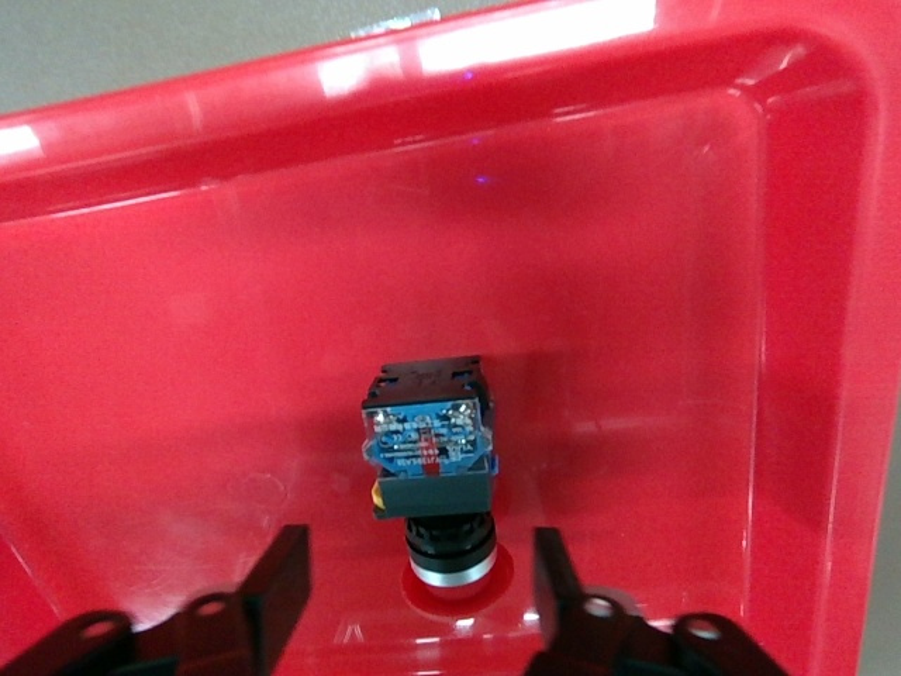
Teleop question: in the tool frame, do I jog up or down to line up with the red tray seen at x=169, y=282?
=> up
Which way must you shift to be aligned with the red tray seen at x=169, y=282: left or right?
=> left
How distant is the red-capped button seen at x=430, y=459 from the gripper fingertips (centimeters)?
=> 3.1cm
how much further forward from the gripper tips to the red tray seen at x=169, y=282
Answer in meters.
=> 0.012m
